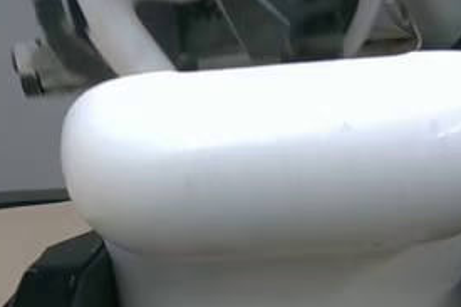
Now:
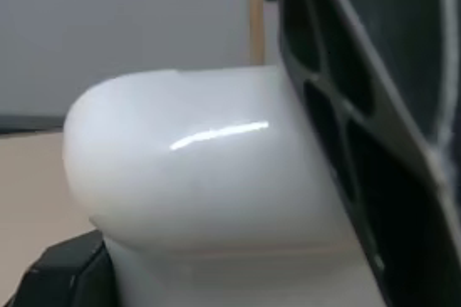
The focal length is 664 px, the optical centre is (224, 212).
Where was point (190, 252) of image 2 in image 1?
on the gripper
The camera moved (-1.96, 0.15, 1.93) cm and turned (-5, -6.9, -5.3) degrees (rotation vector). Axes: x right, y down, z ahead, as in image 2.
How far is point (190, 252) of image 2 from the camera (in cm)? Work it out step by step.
Same point in image 1: it moves with the camera, so can't triangulate
Depth by eye ~ 7.7 cm
